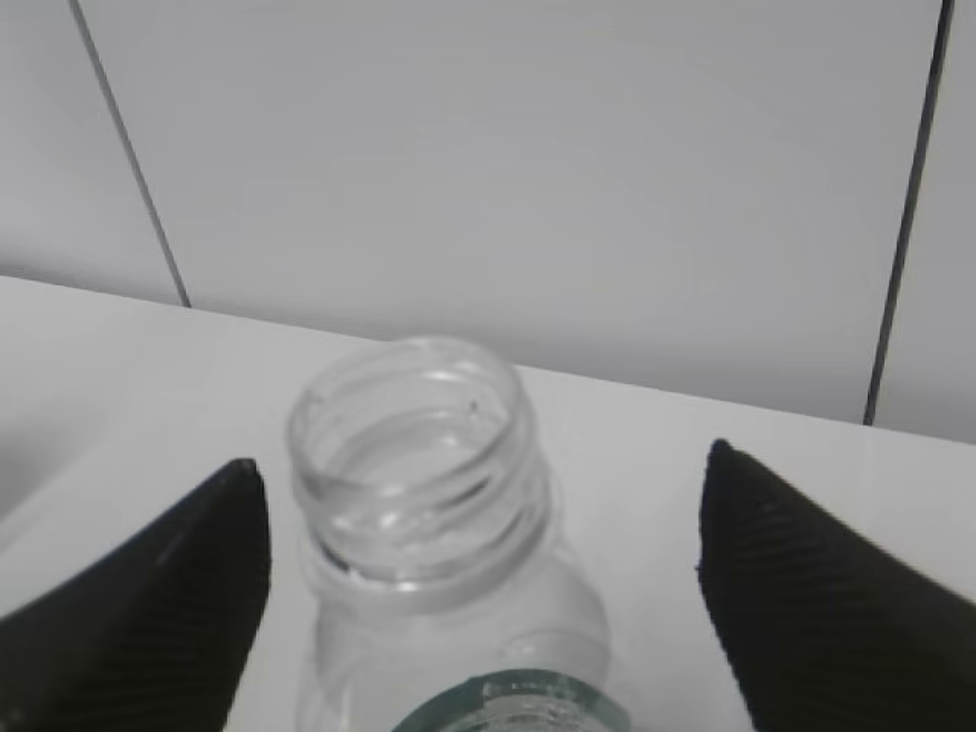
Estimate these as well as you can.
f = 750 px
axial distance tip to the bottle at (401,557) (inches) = 5.3
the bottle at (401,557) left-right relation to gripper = left
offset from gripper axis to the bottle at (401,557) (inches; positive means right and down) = (-1.2, 5.0)
